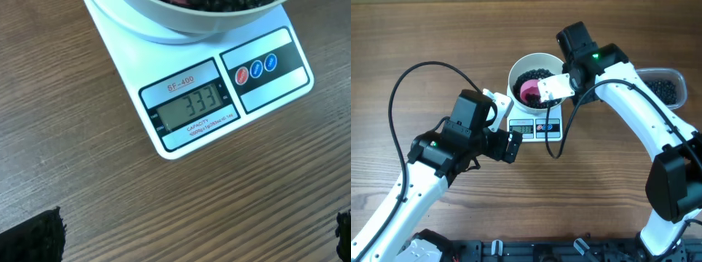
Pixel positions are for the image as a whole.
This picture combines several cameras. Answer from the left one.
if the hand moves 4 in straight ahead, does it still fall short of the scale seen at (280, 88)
yes
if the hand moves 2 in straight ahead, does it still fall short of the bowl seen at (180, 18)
yes
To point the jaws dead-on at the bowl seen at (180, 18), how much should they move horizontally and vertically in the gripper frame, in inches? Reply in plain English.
To line the gripper up with the bowl seen at (180, 18), it should move 0.6 in left and 2.1 in up.
